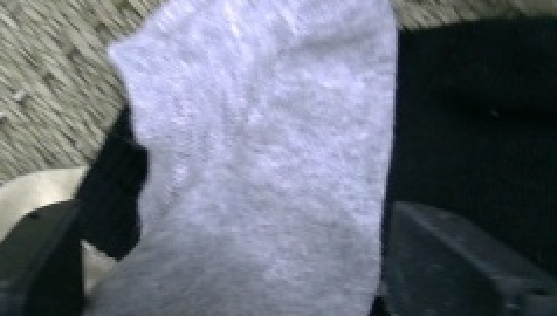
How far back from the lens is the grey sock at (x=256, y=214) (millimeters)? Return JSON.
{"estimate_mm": 112}
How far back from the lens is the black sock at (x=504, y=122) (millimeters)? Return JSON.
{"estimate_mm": 135}
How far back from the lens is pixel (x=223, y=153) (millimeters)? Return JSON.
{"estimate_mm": 110}
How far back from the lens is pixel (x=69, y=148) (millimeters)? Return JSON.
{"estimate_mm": 149}
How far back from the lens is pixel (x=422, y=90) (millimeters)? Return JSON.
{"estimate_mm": 129}
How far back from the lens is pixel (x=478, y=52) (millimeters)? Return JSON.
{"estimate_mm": 131}
